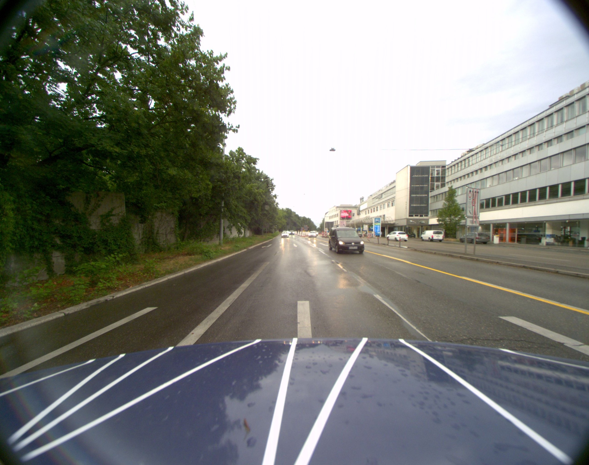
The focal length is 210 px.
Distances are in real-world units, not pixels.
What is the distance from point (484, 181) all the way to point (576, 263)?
35779mm

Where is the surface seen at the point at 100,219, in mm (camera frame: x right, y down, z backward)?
(-7817, -610, -8279)

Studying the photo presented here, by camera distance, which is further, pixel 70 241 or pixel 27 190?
pixel 70 241

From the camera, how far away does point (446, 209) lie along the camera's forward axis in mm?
38662

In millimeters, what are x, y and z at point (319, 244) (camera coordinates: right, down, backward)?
(2727, 1123, -23475)

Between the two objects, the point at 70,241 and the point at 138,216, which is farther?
the point at 138,216

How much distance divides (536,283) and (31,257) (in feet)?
50.9

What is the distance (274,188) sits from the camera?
134 ft

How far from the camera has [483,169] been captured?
4012cm

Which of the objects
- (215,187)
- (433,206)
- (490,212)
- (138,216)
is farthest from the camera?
(433,206)

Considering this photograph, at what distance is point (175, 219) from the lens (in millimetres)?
13628

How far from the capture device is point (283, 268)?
931 centimetres

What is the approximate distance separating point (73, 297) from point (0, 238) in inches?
71.2

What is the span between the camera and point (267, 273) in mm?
8354

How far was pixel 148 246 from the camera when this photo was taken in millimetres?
12448

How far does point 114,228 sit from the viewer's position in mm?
8575

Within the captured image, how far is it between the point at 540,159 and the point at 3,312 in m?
43.5

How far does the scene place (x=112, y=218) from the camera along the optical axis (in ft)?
28.3

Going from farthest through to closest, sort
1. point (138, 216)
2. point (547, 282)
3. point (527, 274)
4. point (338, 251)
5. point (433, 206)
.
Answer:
point (433, 206) > point (338, 251) > point (138, 216) > point (527, 274) > point (547, 282)

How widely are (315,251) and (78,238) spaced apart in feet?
41.8

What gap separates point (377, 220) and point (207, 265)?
5577cm

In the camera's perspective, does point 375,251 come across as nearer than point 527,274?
No

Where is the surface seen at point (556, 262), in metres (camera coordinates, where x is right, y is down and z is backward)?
(13.27, 1.41, -10.53)
